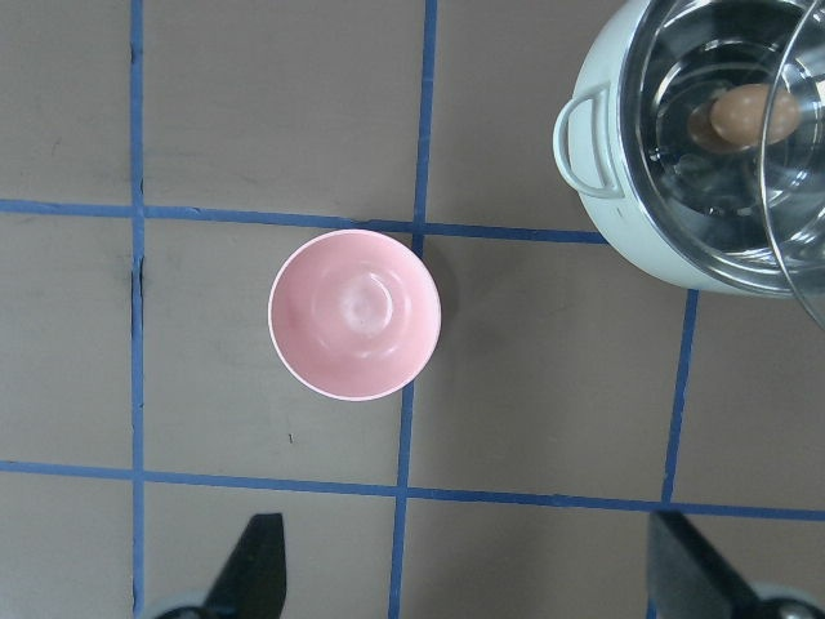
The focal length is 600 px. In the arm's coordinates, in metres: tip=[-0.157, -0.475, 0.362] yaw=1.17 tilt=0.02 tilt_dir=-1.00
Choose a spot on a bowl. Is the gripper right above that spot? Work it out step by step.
Bowl: at (353, 297)
Going straight down, the gripper lands at: (437, 335)
Offset right in the image ≈ -0.071 m
Offset up in the image ≈ 0.026 m
Image right, in the arm's axes = (cos(yaw), sin(yaw)) = (cos(1.17), sin(1.17)) = (0.390, 0.921)
Image up, in the arm's axes = (-sin(yaw), cos(yaw)) = (-0.921, 0.390)
Move = offset right · image right + offset up · image up = -0.071 · (0.390, 0.921) + 0.026 · (-0.921, 0.390) = (-0.052, -0.055) m
Goal = tip + move = (-0.157, -0.475) + (-0.052, -0.055) = (-0.209, -0.530) m
Distance to move = √((-0.052)² + (-0.055)²) = 0.076 m
Lined up (within 0.02 m)? 0.076 ≥ 0.02, so no
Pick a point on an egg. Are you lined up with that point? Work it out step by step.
Egg: at (737, 112)
Going straight down, the gripper lands at: (437, 335)
Offset right in the image ≈ 0.213 m
Offset up in the image ≈ 0.163 m
Image right, in the arm's axes = (cos(yaw), sin(yaw)) = (cos(1.17), sin(1.17)) = (0.390, 0.921)
Image up, in the arm's axes = (-sin(yaw), cos(yaw)) = (-0.921, 0.390)
Move = offset right · image right + offset up · image up = 0.213 · (0.390, 0.921) + 0.163 · (-0.921, 0.390) = (-0.067, 0.260) m
Goal = tip + move = (-0.157, -0.475) + (-0.067, 0.260) = (-0.224, -0.215) m
Distance to move = √((-0.067)² + 0.260²) = 0.268 m
Lined up (within 0.02 m)? 0.268 ≥ 0.02, so no
